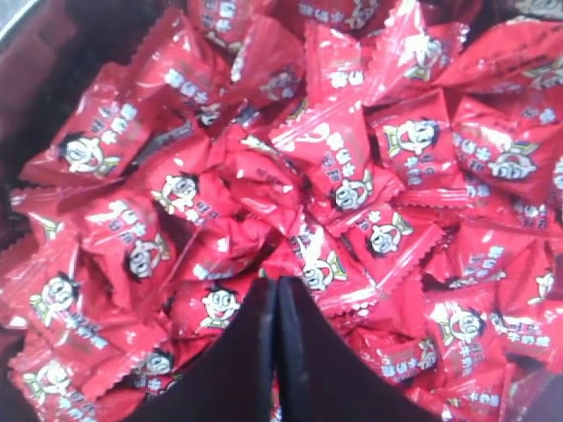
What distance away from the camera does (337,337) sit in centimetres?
8.5

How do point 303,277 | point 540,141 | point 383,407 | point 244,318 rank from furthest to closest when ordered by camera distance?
point 303,277
point 540,141
point 244,318
point 383,407

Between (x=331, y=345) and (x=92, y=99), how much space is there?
0.319 ft

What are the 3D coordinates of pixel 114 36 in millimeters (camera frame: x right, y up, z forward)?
(-47, 44, 124)

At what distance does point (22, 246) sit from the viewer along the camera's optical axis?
0.448 feet

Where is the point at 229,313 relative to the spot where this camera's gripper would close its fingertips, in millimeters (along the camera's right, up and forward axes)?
(-17, -9, 27)

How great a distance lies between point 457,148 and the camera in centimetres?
13.6

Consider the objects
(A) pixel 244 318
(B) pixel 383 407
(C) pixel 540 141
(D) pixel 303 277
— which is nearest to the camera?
(B) pixel 383 407

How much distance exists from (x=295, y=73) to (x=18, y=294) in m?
0.103

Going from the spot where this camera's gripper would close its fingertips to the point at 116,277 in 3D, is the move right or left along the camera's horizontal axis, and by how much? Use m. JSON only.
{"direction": "left", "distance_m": 0.047}

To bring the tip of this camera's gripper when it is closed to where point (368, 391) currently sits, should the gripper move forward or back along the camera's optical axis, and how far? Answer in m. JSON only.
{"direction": "back", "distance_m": 0.053}

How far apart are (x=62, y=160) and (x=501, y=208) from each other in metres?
0.143

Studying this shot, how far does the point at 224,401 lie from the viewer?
0.063 m

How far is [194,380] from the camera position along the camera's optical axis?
0.069 meters

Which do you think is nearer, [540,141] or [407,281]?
[540,141]

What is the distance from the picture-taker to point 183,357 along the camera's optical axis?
0.480 ft

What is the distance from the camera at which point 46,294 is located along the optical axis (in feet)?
0.411

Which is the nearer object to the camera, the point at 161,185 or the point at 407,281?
the point at 161,185

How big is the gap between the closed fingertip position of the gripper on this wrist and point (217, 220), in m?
0.035

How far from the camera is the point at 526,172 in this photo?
129 millimetres

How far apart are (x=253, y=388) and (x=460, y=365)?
121mm

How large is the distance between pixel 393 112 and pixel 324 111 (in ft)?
0.080

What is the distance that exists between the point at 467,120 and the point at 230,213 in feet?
0.261

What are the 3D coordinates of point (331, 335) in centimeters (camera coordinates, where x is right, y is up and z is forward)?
(1.0, -2.8, 8.6)

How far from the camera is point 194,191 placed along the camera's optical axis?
5.43 inches

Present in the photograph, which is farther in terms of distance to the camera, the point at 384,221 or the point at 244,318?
the point at 384,221

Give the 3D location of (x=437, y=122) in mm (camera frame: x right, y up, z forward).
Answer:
(49, 22, 134)
